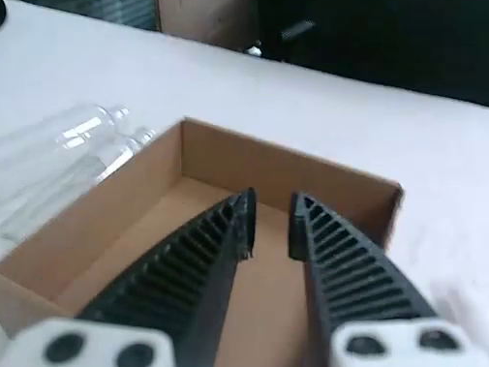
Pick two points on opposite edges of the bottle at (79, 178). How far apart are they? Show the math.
True size ≈ 13.2 cm
Edge pixels: (3, 236), (145, 129)
Size in pixels = √((145 − 3)² + (236 − 129)²) = 178 px
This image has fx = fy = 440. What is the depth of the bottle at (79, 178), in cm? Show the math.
Distance = focal length × true size / size in pixels = 440 × 13.2 / 178 = 32.6 cm
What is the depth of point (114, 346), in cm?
7.2
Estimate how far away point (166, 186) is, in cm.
30.6
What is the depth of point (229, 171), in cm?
30.6
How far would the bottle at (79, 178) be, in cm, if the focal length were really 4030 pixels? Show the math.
Distance = focal length × true size / size in pixels = 4030 × 13.2 / 178 = 298.9 cm
